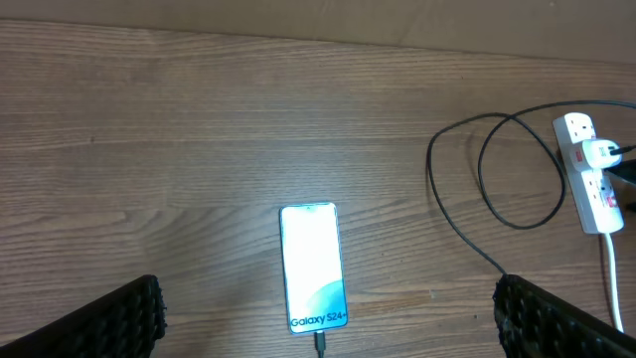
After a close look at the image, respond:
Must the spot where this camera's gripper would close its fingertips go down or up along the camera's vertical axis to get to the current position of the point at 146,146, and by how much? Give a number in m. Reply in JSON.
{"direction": "up", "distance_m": 0.075}

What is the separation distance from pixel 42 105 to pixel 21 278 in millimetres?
203

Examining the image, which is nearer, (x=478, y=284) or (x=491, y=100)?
(x=478, y=284)

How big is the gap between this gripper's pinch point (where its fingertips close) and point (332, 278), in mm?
334

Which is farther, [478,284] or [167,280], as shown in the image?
[478,284]

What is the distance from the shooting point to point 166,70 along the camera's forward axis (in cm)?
43.7

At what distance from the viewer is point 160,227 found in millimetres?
390

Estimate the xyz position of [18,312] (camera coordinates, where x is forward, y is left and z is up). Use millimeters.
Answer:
(340, 319, -141)

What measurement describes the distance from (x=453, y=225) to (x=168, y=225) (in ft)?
1.293

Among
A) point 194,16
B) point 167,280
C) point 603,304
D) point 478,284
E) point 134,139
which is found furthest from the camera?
point 603,304

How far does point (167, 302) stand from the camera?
0.373 metres

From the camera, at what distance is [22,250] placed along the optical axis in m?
0.353

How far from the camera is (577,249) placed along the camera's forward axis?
1.723ft

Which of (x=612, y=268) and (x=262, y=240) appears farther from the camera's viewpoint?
(x=612, y=268)

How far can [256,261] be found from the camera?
0.407 m

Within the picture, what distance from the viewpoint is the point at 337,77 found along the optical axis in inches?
19.46

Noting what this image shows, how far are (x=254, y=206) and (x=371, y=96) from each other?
24.4 centimetres

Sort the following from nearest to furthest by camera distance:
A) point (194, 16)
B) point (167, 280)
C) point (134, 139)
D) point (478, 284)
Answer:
point (167, 280)
point (134, 139)
point (194, 16)
point (478, 284)

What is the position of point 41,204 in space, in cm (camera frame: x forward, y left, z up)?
(36.7, 31.9, -2.8)

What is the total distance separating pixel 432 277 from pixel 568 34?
1.573 ft

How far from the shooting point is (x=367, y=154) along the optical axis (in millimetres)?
476

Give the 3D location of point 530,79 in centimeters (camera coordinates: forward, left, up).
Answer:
(58.9, -38.9, 18.5)

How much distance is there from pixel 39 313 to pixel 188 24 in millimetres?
392

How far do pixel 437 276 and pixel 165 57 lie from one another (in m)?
0.488

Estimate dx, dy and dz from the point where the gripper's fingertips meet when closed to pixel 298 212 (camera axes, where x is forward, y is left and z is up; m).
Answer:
(0.329, 0.025, -0.009)

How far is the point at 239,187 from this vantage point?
42.3cm

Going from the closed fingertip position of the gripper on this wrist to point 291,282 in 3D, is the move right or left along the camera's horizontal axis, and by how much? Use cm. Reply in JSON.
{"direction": "left", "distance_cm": 3.3}
